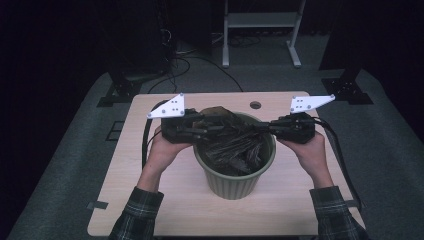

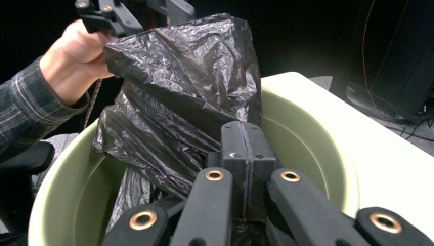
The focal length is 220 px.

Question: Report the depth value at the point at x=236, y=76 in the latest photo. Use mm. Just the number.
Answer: 162

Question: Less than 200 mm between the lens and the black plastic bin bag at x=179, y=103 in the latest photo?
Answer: yes

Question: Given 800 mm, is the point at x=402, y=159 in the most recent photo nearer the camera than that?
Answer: yes

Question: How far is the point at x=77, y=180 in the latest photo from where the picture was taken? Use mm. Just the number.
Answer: 177

